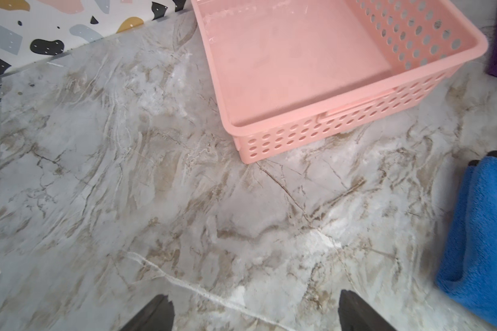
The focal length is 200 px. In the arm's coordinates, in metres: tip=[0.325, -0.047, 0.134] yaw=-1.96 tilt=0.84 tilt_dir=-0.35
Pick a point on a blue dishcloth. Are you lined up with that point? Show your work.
Blue dishcloth: pixel (493, 273)
Where the gripper would land if lowered straight down: (262, 284)
Gap right in the image ≈ 0.204 m
Gap up in the image ≈ 0.009 m
Image right, in the arm's axes = (cos(yaw), sin(yaw)) = (cos(-1.96), sin(-1.96)) = (-0.379, -0.925)
Image up, in the arm's axes = (-sin(yaw), cos(yaw)) = (0.925, -0.379)
Move = gap right × image right + gap up × image up = 0.204 × (-0.379, -0.925) + 0.009 × (0.925, -0.379) = (-0.069, -0.192) m
Goal = tip + move = (0.325, -0.047) + (-0.069, -0.192) = (0.256, -0.239) m
Length of the move = √((-0.069)² + (-0.192)²) = 0.204 m
Lined up (within 0.02 m)? 0.204 ≥ 0.02, so no
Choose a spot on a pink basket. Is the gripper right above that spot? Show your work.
Pink basket: pixel (316, 67)
Where the gripper would land if lowered straight down: (262, 284)
Gap right in the image ≈ 0.084 m
Gap up in the image ≈ 0.267 m
Image right, in the arm's axes = (cos(yaw), sin(yaw)) = (cos(-1.96), sin(-1.96)) = (-0.379, -0.925)
Image up, in the arm's axes = (-sin(yaw), cos(yaw)) = (0.925, -0.379)
Move = gap right × image right + gap up × image up = 0.084 × (-0.379, -0.925) + 0.267 × (0.925, -0.379) = (0.215, -0.179) m
Goal = tip + move = (0.325, -0.047) + (0.215, -0.179) = (0.540, -0.226) m
Length of the move = √(0.215² + (-0.179)²) = 0.280 m
Lined up (within 0.02 m)? 0.280 ≥ 0.02, so no
